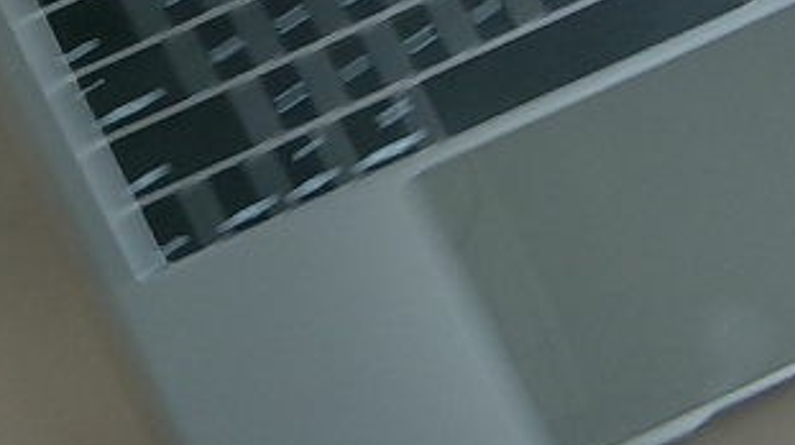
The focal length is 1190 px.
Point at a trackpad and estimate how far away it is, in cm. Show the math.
Location: (709, 223)
Opposite edges: (646, 76), (779, 370)
Size in pixels = sqrt((779 - 646)**2 + (370 - 76)**2) = 323 px
Physical size ~ 8.4 cm
Distance = focal length * physical size / size in pixels = 1190 * 8.4 / 323 = 30.9 cm
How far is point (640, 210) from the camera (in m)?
0.314
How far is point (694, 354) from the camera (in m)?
0.312
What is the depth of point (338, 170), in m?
0.313
